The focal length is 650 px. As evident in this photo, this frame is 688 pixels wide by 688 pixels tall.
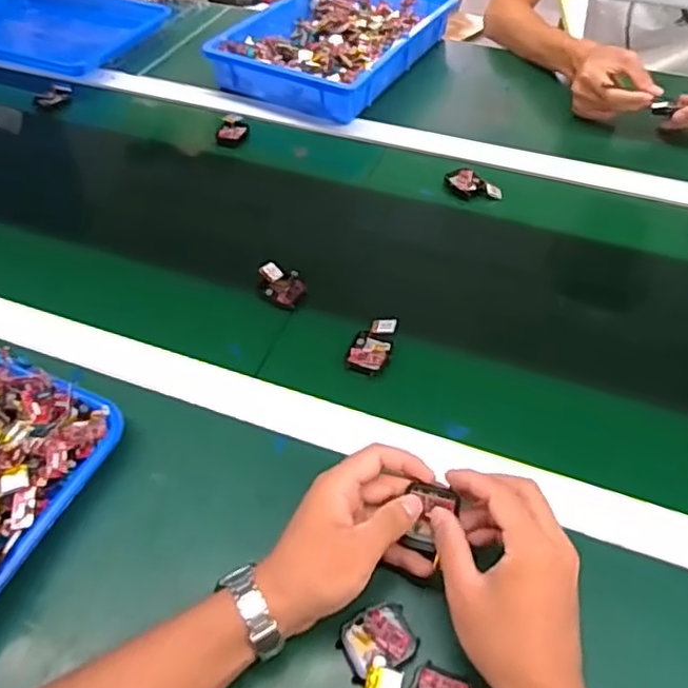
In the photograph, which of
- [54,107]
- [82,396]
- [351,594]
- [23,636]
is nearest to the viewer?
[351,594]

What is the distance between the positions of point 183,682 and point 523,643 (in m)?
0.190

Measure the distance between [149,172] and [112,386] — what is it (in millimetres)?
1136

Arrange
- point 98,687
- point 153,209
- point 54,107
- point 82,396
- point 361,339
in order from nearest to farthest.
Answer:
point 98,687 < point 82,396 < point 361,339 < point 54,107 < point 153,209

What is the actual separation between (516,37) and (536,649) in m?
0.836

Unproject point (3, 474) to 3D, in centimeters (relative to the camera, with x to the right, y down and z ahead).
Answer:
(-24.5, 9.1, 47.9)

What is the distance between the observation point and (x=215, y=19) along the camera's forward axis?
104.4 centimetres

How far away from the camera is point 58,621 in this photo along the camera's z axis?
0.461 m

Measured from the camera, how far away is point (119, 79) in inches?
35.60

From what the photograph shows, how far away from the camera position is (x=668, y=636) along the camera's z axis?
0.453 metres

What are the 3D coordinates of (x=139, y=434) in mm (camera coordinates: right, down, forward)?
(-171, 72, 552)

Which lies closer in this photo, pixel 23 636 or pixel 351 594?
pixel 351 594

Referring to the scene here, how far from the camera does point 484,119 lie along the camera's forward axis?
0.865 metres

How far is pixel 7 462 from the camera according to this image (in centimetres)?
48.7

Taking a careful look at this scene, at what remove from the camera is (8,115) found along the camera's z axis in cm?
118.7

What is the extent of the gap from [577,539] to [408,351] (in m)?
0.231

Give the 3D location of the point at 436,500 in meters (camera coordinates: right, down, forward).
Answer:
(0.062, 0.102, 0.449)

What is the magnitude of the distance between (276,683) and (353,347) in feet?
0.866

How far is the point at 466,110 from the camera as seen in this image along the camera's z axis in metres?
0.871

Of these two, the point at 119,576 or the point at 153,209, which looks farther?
the point at 153,209

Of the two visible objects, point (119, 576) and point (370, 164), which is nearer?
point (119, 576)

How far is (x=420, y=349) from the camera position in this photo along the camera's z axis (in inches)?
25.47

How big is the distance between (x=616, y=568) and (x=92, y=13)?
47.37 inches
